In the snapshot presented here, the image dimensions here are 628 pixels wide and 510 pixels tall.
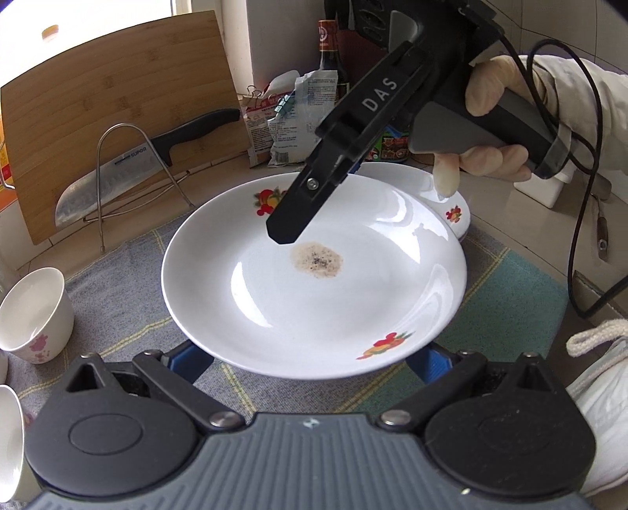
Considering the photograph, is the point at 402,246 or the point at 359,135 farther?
the point at 402,246

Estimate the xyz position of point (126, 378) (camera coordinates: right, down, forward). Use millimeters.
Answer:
(-62, 39, 78)

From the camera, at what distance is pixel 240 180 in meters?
0.435

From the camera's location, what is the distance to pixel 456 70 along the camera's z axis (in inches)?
4.82

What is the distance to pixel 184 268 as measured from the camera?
0.509 feet

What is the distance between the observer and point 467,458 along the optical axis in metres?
0.043

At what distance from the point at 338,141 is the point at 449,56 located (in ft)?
0.277

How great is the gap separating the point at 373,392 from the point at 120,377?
169mm

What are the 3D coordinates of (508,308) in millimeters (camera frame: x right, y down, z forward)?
(191, 45, 238)

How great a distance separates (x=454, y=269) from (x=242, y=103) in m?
0.438

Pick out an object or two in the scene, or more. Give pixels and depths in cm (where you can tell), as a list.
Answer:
- white plate (314, 283): 17.5 cm
- floral cup (31, 314)

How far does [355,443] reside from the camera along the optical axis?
0.175 feet

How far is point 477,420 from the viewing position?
53 millimetres

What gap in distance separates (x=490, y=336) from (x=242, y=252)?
21.7cm

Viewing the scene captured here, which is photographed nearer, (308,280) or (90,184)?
(308,280)

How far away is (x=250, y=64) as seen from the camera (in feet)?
1.400

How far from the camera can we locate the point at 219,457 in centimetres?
4.8

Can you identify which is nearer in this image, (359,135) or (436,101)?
(359,135)
